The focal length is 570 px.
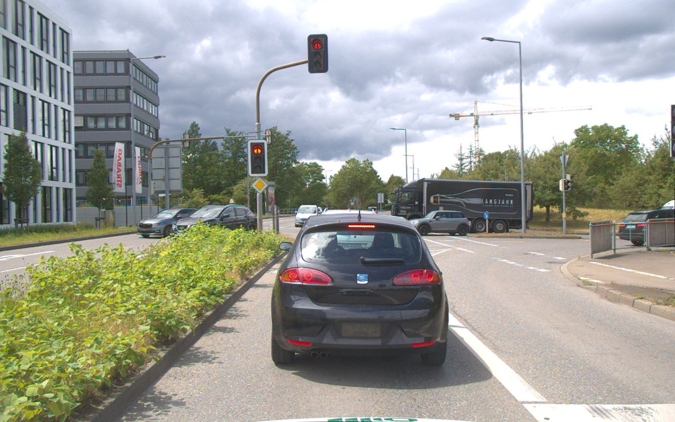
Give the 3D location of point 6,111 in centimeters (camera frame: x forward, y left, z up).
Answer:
(4320, 2564, 698)

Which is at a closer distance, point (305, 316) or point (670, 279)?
point (305, 316)

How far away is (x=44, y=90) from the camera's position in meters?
48.7

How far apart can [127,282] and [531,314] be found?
5882mm

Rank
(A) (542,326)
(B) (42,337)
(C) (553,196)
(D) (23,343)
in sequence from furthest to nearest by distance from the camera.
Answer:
(C) (553,196)
(A) (542,326)
(B) (42,337)
(D) (23,343)

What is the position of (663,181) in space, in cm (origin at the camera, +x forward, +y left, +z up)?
(4832, -2728, 211)

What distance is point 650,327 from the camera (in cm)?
763

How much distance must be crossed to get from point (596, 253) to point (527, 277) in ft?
22.1

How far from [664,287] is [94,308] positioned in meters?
9.80

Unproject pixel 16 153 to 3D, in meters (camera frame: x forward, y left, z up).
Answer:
(34.41, 19.77, 3.11)

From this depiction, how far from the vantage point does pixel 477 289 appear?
11063mm

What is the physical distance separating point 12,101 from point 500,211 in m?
37.2

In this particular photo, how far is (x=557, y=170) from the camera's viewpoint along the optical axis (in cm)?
4440

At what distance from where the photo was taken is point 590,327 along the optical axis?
749 centimetres

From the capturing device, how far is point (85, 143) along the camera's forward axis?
2841 inches

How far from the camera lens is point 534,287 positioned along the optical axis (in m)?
11.3

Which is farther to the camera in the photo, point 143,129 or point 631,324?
point 143,129

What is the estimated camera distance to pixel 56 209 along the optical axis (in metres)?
50.3

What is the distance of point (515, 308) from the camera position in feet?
29.1

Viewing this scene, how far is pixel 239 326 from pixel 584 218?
49.8 meters

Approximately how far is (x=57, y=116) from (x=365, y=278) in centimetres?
5372

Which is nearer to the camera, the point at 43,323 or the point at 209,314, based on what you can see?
the point at 43,323

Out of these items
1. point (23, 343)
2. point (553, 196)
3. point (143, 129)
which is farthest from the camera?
point (143, 129)
